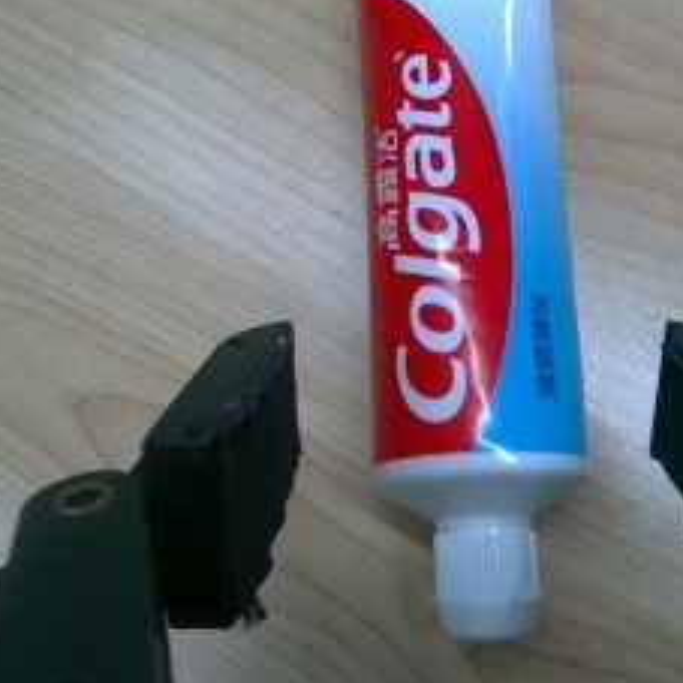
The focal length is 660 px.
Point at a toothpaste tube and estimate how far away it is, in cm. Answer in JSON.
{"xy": [476, 350], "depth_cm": 10.9}
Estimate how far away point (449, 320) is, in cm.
11.1
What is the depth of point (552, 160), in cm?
12.6
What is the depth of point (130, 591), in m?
0.054
